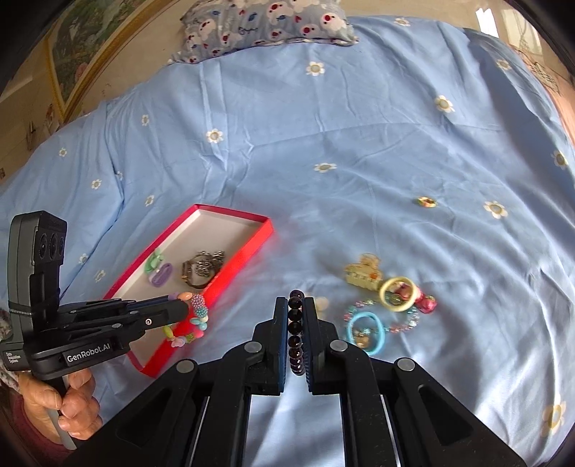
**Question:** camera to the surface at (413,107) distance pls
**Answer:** around 37.0cm

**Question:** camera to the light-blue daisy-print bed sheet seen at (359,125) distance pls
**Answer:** around 42.6cm

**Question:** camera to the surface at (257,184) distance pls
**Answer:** around 45.1cm

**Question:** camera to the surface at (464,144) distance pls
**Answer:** around 32.5cm

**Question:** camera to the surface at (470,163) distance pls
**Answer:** around 31.4cm

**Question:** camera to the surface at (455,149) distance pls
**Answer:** around 33.4cm

